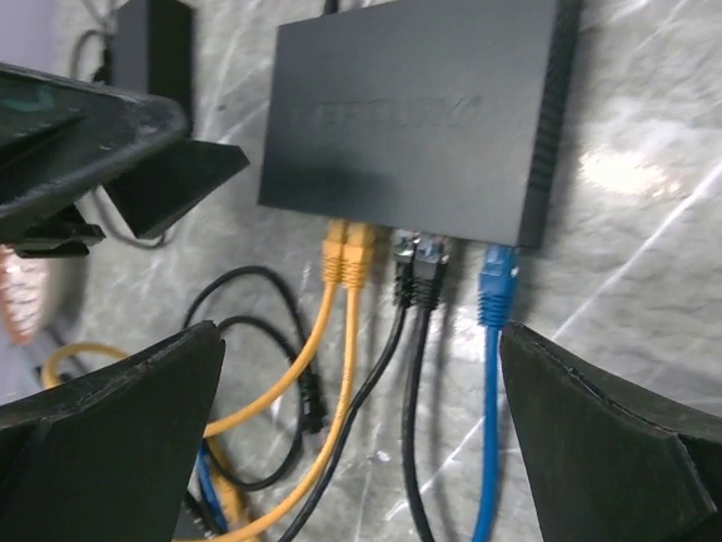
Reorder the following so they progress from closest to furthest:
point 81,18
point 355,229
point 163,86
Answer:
point 355,229
point 163,86
point 81,18

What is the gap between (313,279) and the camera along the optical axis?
0.289 metres

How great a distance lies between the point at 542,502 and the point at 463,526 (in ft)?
0.421

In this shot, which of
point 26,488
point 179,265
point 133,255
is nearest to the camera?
point 26,488

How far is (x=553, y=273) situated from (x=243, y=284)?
0.211 m

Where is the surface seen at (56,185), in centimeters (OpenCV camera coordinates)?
(-10.9, -3.0, 17.9)

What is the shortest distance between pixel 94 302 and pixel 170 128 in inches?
15.55

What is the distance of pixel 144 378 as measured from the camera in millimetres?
103

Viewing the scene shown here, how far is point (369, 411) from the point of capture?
261 millimetres

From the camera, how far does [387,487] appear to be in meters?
0.253

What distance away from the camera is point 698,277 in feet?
0.531

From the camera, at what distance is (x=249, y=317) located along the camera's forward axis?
1.065 ft

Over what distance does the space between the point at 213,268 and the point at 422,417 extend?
0.647 feet

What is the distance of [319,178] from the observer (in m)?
0.248

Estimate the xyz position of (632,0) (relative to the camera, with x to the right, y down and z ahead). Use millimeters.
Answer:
(99, -99, 175)

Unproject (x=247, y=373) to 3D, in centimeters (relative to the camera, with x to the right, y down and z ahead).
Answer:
(-7.7, 6.9, 33.4)

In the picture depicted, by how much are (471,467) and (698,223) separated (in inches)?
5.36

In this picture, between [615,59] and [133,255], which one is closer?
[615,59]

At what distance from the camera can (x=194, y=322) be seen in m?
0.380

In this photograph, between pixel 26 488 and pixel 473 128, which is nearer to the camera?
pixel 26 488

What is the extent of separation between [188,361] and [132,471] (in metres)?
0.032

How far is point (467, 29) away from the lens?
0.191m

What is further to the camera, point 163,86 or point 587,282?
point 163,86
